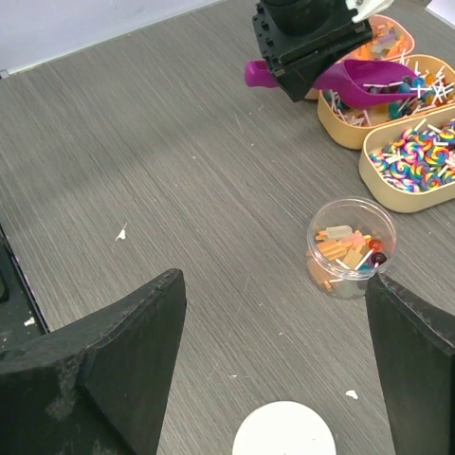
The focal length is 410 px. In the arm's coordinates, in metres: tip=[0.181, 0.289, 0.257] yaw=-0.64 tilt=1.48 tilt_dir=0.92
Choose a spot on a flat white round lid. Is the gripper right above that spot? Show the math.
Flat white round lid: at (283, 431)
Spot straight below the gripper: (267, 412)
Gap right in the picture ≈ 0.014 m
Gap up in the picture ≈ -0.013 m
Picture right, in the arm's axes = (cos(yaw), sin(yaw)) = (cos(-0.64), sin(-0.64)) = (0.802, -0.597)
Picture up, in the arm's axes = (-sin(yaw), cos(yaw)) = (0.597, 0.802)
Move = gap right × picture right + gap up × picture up = 0.014 × (0.802, -0.597) + (-0.013) × (0.597, 0.802) = (0.003, -0.019) m
New position = tip + move = (0.181, 0.289) + (0.003, -0.019) = (0.184, 0.270) m
Length of the move = √(0.003² + (-0.019)²) = 0.019 m
Lined up (within 0.02 m)? 0.019 < 0.02, so yes
